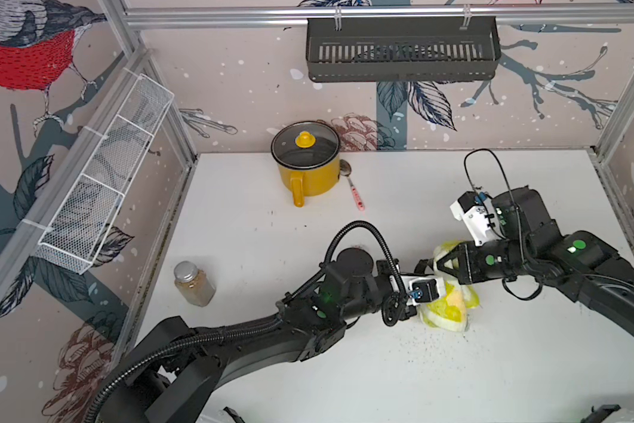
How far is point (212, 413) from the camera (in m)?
0.586
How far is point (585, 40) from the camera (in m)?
1.014
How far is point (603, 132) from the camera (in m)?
1.215
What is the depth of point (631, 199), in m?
1.138
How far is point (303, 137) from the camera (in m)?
1.065
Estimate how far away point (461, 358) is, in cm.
87.3
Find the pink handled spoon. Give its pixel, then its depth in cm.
(345, 168), 118.7 cm
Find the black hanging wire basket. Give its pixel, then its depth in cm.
(403, 51), 106.2 cm
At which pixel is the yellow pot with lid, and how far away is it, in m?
(306, 153), 1.104 m
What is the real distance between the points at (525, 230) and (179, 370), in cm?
46.7
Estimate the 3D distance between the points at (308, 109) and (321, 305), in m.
0.646
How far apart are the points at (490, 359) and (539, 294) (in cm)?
27.3
